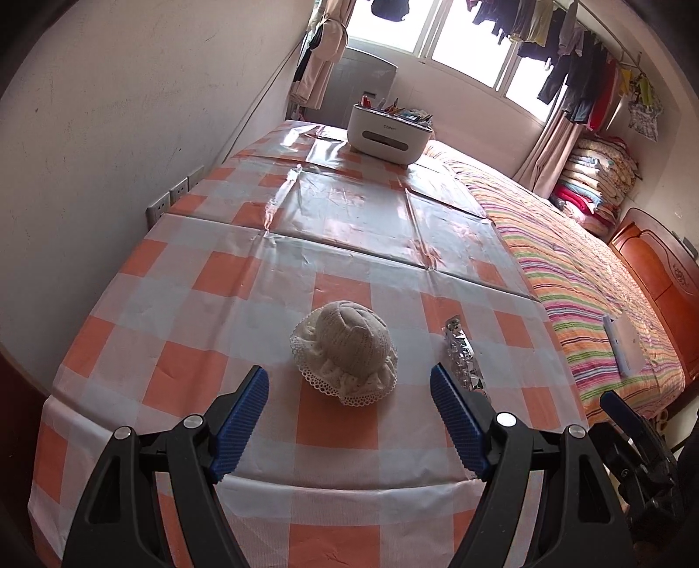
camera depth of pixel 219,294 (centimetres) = 21.8
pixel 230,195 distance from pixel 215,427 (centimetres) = 34.0
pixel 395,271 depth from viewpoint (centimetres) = 30.8
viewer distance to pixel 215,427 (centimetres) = 7.2
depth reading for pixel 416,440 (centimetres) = 17.6
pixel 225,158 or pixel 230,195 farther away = pixel 225,158
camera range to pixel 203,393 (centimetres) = 15.8
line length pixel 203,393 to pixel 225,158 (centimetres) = 82.8
